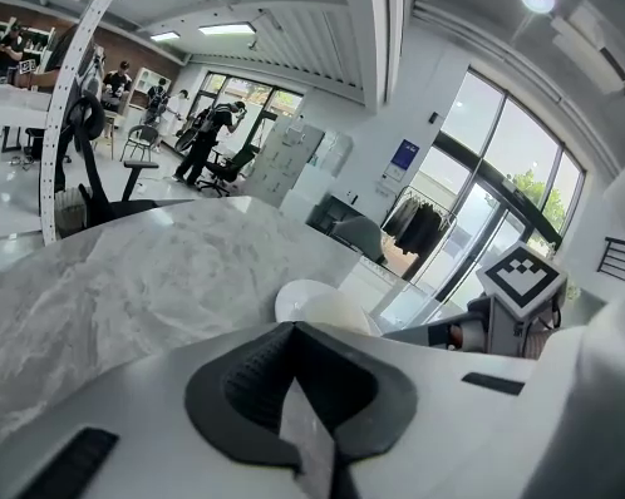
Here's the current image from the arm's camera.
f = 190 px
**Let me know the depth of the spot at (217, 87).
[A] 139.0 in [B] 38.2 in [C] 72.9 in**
A

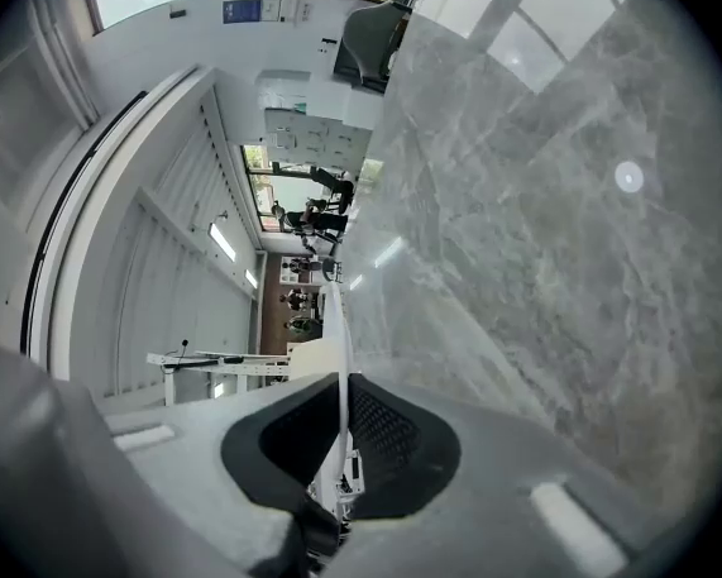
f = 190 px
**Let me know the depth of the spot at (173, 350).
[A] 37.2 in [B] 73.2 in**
B

